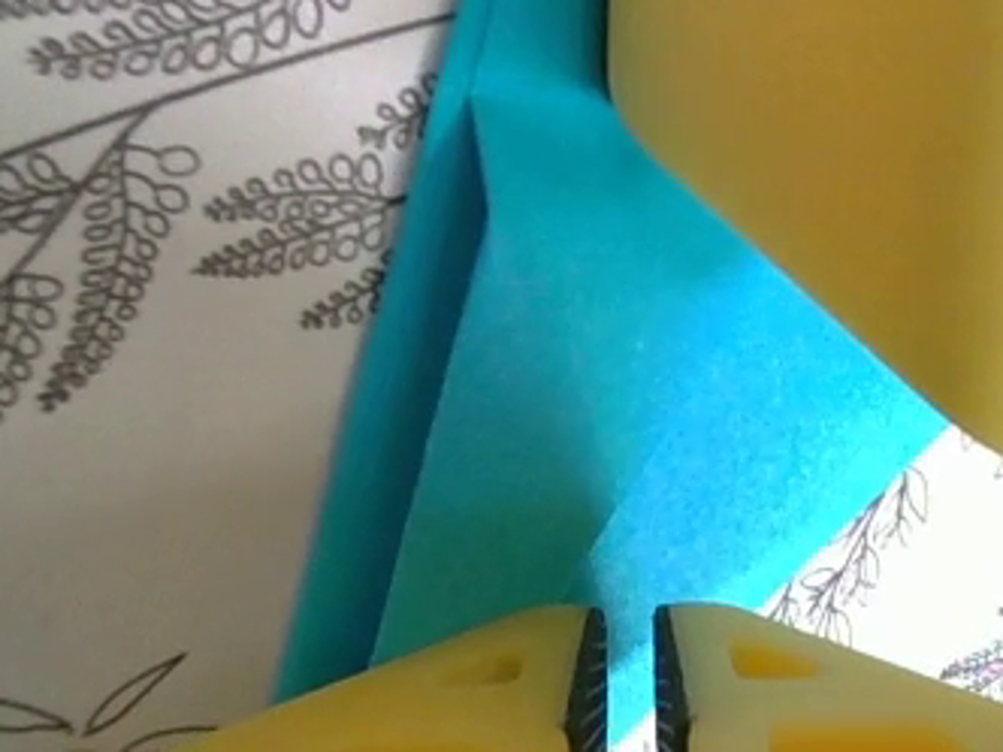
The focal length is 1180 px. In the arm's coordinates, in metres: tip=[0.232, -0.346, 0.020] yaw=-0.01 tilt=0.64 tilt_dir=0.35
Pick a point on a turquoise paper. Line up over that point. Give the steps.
Turquoise paper: pixel (605, 415)
Where the gripper would land: (592, 623)
Error right in the image ≈ 0.002 m
Error up in the image ≈ 0.019 m
Image right, in the arm's axes = (cos(yaw), sin(yaw)) = (cos(-0.01), sin(-0.01)) = (1.000, -0.010)
Image up, in the arm's axes = (-sin(yaw), cos(yaw)) = (0.010, 1.000)
Move = error right × image right + error up × image up = 0.002 × (1.000, -0.010) + 0.019 × (0.010, 1.000) = (0.002, 0.019) m
New position = tip + move = (0.232, -0.346) + (0.002, 0.019) = (0.234, -0.327) m
Distance to move = √(0.002² + 0.019²) = 0.019 m
Lined up already (within 0.02 m)? 0.019 < 0.02, so yes
